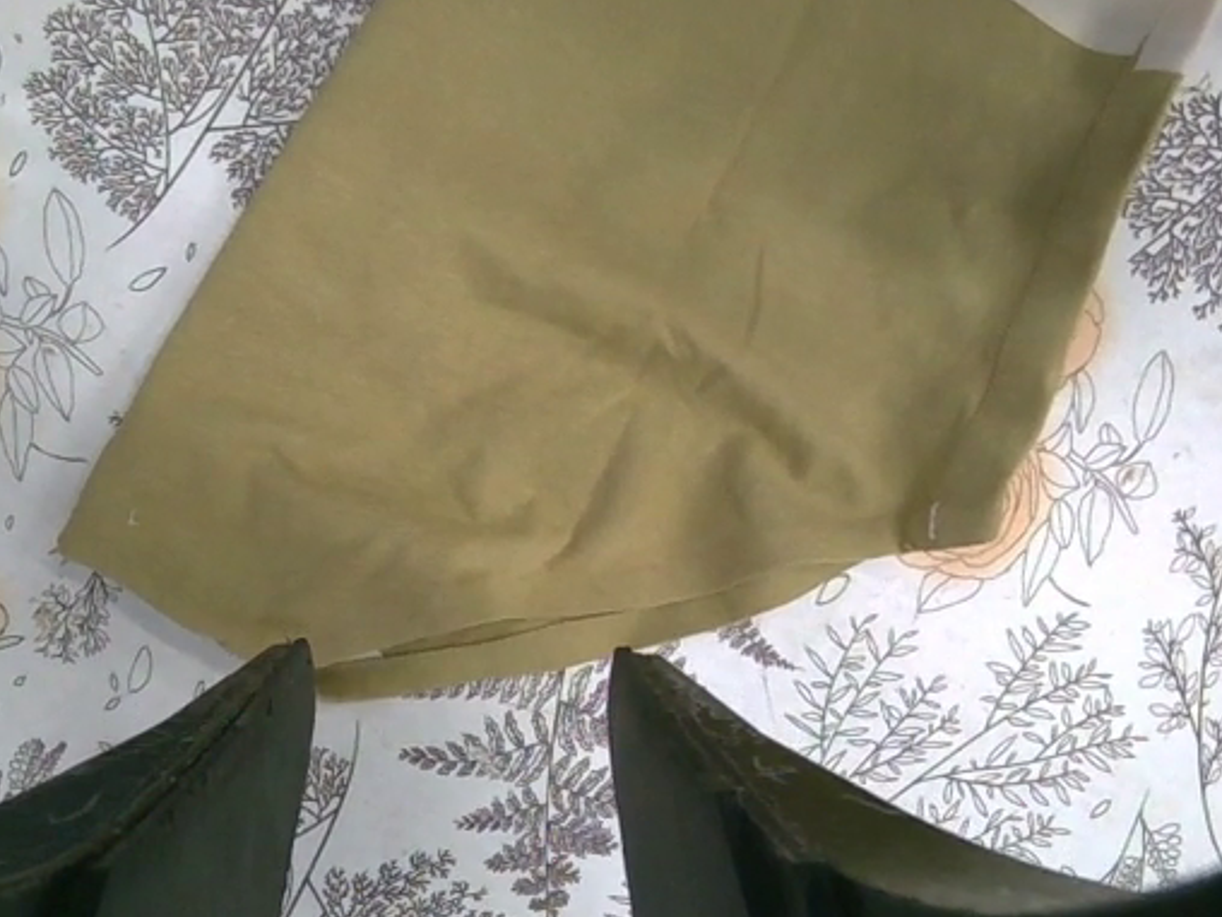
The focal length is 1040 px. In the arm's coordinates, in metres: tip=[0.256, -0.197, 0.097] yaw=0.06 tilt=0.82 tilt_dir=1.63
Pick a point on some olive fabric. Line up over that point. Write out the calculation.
Olive fabric: pixel (614, 355)
Going straight down, the gripper lands at: (454, 611)
Offset right in the picture ≈ 0.034 m
Offset up in the picture ≈ 0.057 m
Picture right, in the arm's axes = (cos(yaw), sin(yaw)) = (cos(0.06), sin(0.06)) = (0.998, 0.060)
Picture up, in the arm's axes = (-sin(yaw), cos(yaw)) = (-0.060, 0.998)
Move = offset right * picture right + offset up * picture up = 0.034 * (0.998, 0.060) + 0.057 * (-0.060, 0.998) = (0.031, 0.059) m
New position = tip + move = (0.256, -0.197) + (0.031, 0.059) = (0.287, -0.138) m
Distance to move = sqrt(0.031^2 + 0.059^2) = 0.067 m
Already lined up (within 0.02 m)? 0.067 >= 0.02, so no
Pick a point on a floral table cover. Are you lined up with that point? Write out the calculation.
Floral table cover: pixel (1095, 682)
Going straight down, the gripper lands at: (454, 611)
Offset right in the picture ≈ 0.149 m
Offset up in the picture ≈ -0.017 m
Picture right, in the arm's axes = (cos(yaw), sin(yaw)) = (cos(0.06), sin(0.06)) = (0.998, 0.060)
Picture up, in the arm's axes = (-sin(yaw), cos(yaw)) = (-0.060, 0.998)
Move = offset right * picture right + offset up * picture up = 0.149 * (0.998, 0.060) + (-0.017) * (-0.060, 0.998) = (0.150, -0.008) m
New position = tip + move = (0.256, -0.197) + (0.150, -0.008) = (0.406, -0.205) m
Distance to move = sqrt(0.150^2 + (-0.008)^2) = 0.150 m
Lined up (within 0.02 m)? 0.150 >= 0.02, so no
